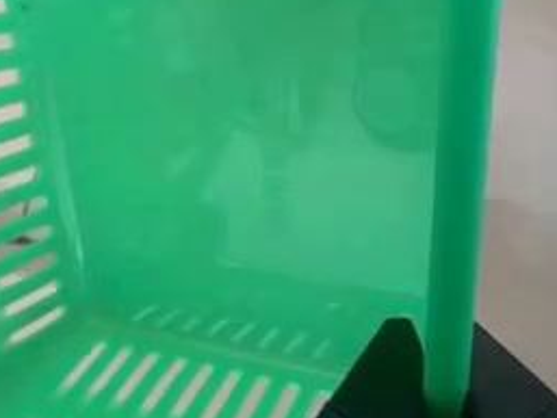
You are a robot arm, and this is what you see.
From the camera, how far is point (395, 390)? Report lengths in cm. 7.4 centimeters
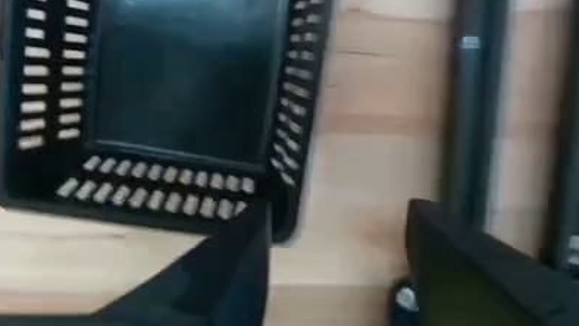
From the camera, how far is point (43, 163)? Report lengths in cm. 17.9 centimeters
